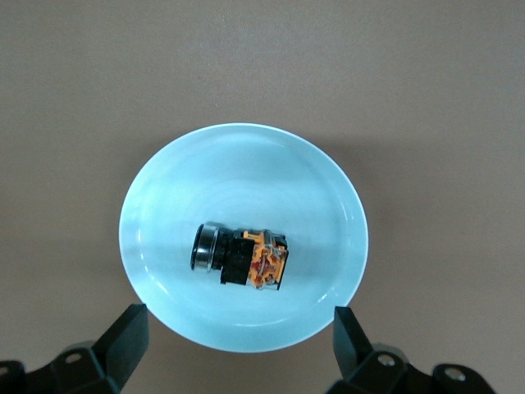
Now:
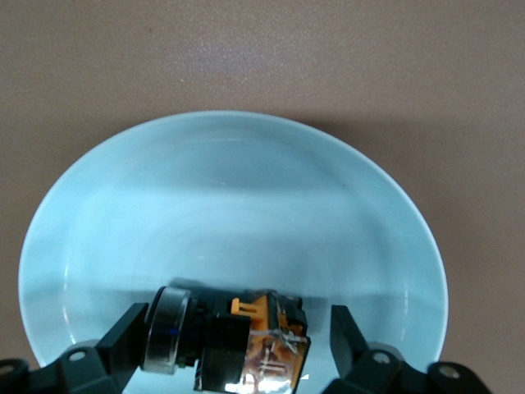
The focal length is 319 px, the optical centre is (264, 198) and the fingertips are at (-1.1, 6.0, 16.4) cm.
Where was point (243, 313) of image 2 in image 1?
[250, 238]
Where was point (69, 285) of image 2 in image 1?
[142, 227]
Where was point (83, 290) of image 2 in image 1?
[150, 229]
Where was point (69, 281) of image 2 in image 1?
[142, 225]
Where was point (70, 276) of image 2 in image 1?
[143, 222]
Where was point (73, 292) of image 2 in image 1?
[144, 231]
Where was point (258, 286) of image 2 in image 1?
[259, 226]
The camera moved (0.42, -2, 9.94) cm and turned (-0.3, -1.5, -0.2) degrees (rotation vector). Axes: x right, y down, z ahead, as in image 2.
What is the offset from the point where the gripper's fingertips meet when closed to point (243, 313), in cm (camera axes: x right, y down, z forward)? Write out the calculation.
Same point in image 1: (250, 238)
Lens distortion: small
With the camera's turn undone = (250, 238) rotated by (0.3, 1.5, 0.2) degrees = (258, 236)
Disparity in y = 236 - 313 = -77 px
Pixels from centre = 236 - 198 = 38 px
Depth = (focal length * move down - pixels from centre * move ahead) / disparity = (319 * (-2) - 38 * 9.94) / (-77) = (-638 - 377.72) / (-77) = -1015.72 / (-77) = 13.2 cm
Right of the camera = (x - centre x) * depth / focal length = (243 - 264) * 13.2 / 319 = -0.9 cm
Down from the camera = (y - centre y) * depth / focal length = (313 - 198) * 13.2 / 319 = 4.8 cm
Offset = (right, down, depth) - fingertips = (-0.9, 4.8, 13.2) - (-1.1, 6.0, 16.4) = (0.2, -1.2, -3.2) cm
Between the fingers? maybe
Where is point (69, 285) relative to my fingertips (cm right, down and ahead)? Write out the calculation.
Same point in image 1: (142, 227)
Lens distortion: small
With the camera's turn undone = (142, 227) rotated by (0.3, 1.5, 0.2) degrees = (151, 225)
Disparity in x = 151 - 69 = 82 px
Pixels from centre = 151 - 264 = -113 px
Depth = (focal length * move right - pixels from centre * move ahead) / disparity = (319 * 0.42 - (-113) * 9.94) / 82 = (133.98 - (-1123.22)) / 82 = 1257.2 / 82 = 15.3 cm
Right of the camera = (x - centre x) * depth / focal length = (69 - 264) * 15.3 / 319 = -9.4 cm
Down from the camera = (y - centre y) * depth / focal length = (285 - 198) * 15.3 / 319 = 4.2 cm
Offset = (right, down, depth) - fingertips = (-9.4, 4.2, 15.3) - (-1.1, 6.0, 16.4) = (-8.3, -1.8, -1.1) cm
Between the fingers? no
